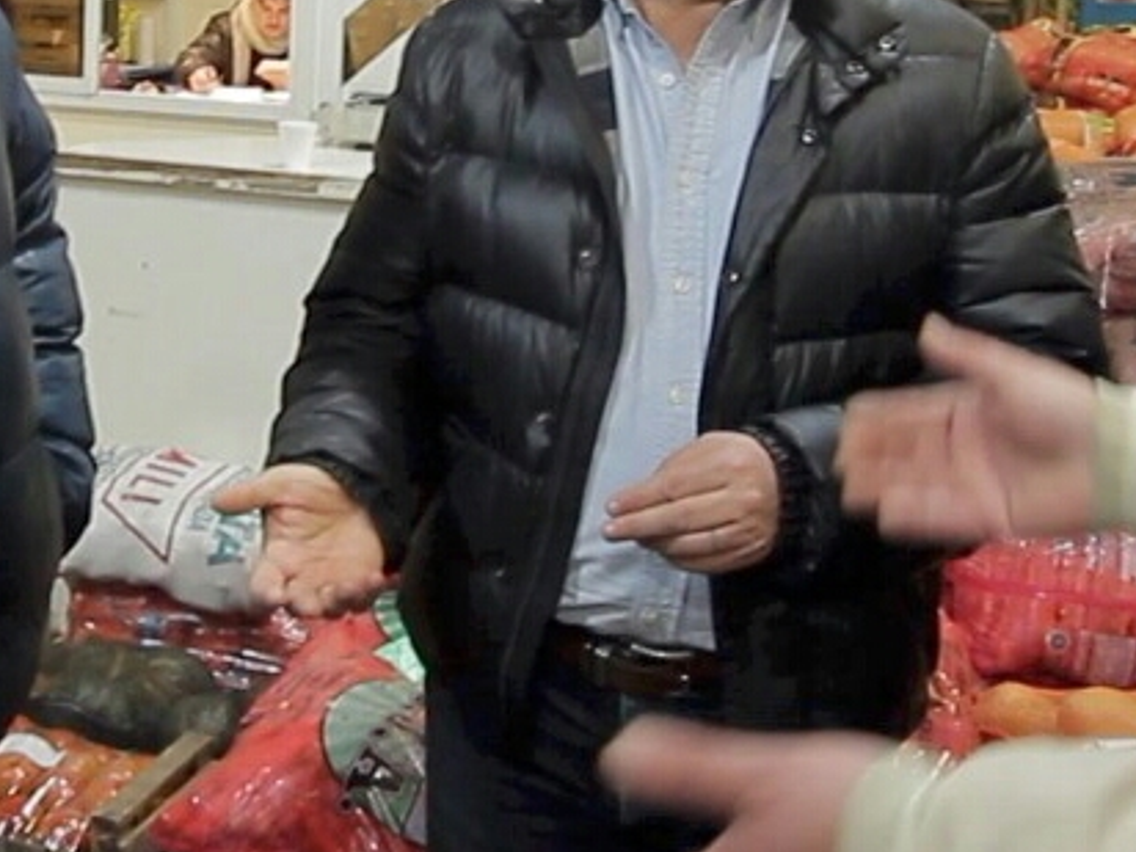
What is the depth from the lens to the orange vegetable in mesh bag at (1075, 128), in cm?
394.7
